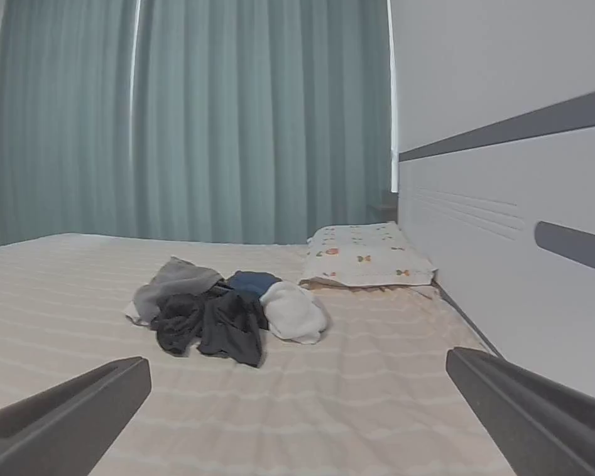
[request] Of the spot at (x=151, y=194) and the spot at (x=359, y=367), which lies nearer to the camera?
[reply] the spot at (x=359, y=367)
[request] What is the direct line distance between the spot at (x=223, y=151) and the spot at (x=270, y=155)?
[reply] 1.0 ft
[request] At what distance from the camera does the spot at (x=223, y=151) appear?
[reply] 6.4 ft
[request] in the picture how much farther away the spot at (x=379, y=109) is than the spot at (x=571, y=124)
[reply] 4.8 ft
[request] Could you estimate how far the spot at (x=270, y=155) is from the camera?
[reply] 6.3 ft
[request] The spot at (x=445, y=43) — depth?
[reply] 2.6 ft
